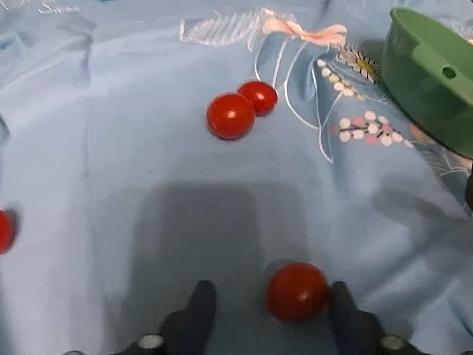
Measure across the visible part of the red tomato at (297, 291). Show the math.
Physical size ≈ 2.6 cm
Edge pixels: (297, 262), (297, 321)
Size in pixels = 321 - 262 = 59 px
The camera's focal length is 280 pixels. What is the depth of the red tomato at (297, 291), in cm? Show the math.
Distance = focal length · physical size / size in pixels = 280 · 2.6 / 59 = 12.3 cm
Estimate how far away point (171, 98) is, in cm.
18.6
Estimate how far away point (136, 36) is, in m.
0.180
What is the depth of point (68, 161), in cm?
14.5
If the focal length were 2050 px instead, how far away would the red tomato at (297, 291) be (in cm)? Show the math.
Distance = focal length · physical size / size in pixels = 2050 · 2.6 / 59 = 90.3 cm
